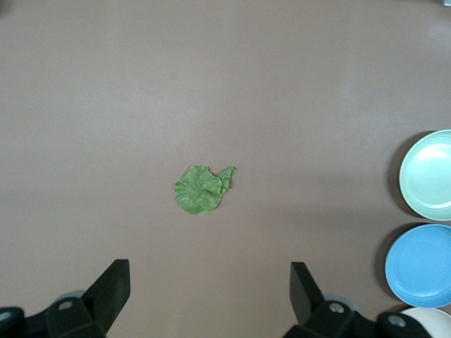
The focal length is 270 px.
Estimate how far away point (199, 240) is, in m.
0.641
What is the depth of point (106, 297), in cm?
12.3
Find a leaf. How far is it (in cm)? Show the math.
Position in the image: (199, 190)
Edge pixels: (185, 173), (221, 196)
Span in the image = sqrt((221 - 185)**2 + (196 - 173)**2) = 43 px
Physical span ~ 9.8 cm
Depth = focal length * physical span / span in the image = 270 * 9.8 / 43 = 61.5 cm
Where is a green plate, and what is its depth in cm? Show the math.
Position in the image: (425, 172)
Edge pixels: (425, 136), (425, 217)
Span in the image = 217 - 136 = 81 px
Physical span ~ 17.6 cm
Depth = focal length * physical span / span in the image = 270 * 17.6 / 81 = 58.7 cm
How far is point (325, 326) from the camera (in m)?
0.093
